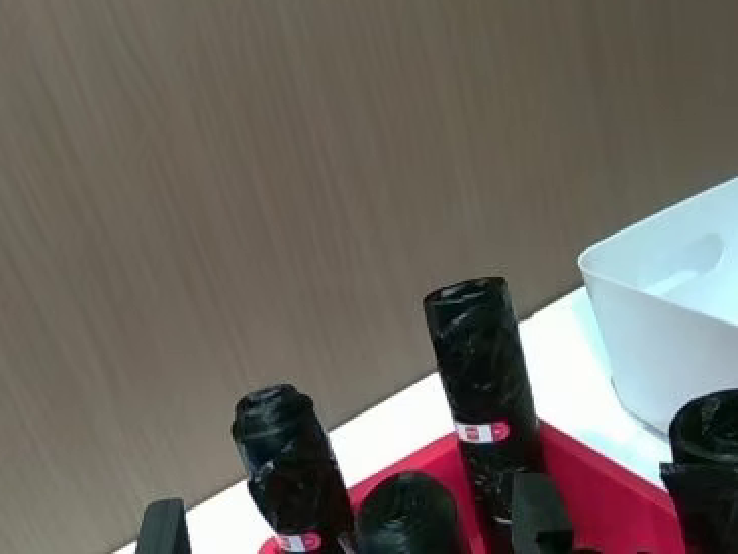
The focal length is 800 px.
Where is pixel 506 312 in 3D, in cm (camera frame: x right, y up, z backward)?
(7.1, -1.8, -42.0)

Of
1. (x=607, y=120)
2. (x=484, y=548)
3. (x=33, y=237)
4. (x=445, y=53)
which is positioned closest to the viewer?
(x=484, y=548)

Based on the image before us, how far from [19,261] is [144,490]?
19.4 centimetres

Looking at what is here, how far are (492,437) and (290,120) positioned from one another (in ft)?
0.915

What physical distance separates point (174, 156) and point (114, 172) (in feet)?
0.142

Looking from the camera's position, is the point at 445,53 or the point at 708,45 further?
the point at 708,45

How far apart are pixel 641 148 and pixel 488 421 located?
0.440 m

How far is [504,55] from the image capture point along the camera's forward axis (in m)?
0.665

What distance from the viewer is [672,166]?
792mm

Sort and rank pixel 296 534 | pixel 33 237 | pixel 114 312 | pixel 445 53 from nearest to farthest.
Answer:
1. pixel 296 534
2. pixel 33 237
3. pixel 114 312
4. pixel 445 53

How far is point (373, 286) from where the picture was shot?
2.116 ft

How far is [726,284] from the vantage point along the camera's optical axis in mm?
602

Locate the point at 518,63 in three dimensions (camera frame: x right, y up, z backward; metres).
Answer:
(0.125, 0.180, -0.673)

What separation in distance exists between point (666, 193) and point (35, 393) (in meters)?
0.603

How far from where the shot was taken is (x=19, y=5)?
472 mm

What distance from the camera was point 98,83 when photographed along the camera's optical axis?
0.506 m

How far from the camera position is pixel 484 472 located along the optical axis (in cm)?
43.3

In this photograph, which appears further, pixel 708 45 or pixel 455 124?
pixel 708 45

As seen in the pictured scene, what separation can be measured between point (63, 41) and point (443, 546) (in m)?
0.390

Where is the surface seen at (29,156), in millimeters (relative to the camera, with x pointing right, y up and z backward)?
(-217, 77, -493)

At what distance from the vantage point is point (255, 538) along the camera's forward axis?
0.553 meters

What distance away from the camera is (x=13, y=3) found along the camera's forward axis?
1.542 ft

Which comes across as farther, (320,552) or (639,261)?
(639,261)
